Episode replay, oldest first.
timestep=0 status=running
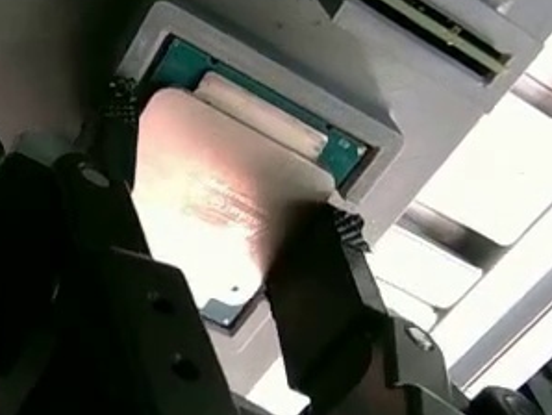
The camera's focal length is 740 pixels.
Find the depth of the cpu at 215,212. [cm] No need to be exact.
15 cm.
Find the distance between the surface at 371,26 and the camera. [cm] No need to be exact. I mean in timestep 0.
13 cm.
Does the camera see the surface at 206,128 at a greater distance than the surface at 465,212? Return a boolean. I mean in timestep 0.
False
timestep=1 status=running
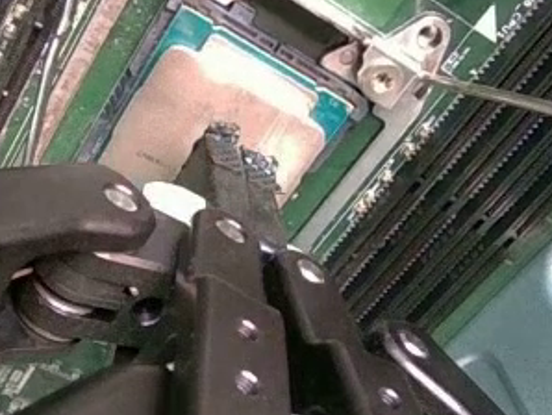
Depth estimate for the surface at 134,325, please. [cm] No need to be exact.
11 cm.
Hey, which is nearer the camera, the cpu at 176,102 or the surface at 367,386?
The surface at 367,386.
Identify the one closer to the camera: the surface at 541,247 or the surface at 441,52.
The surface at 441,52.
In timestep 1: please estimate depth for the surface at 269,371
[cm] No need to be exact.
9 cm.
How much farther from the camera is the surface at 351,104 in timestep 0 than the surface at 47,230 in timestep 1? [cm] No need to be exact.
6 cm.
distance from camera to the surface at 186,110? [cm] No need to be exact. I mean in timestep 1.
16 cm.
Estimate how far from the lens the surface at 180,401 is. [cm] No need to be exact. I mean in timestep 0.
7 cm.
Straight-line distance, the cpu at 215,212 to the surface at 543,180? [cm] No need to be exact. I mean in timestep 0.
8 cm.
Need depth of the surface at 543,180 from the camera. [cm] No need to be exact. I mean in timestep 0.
19 cm.
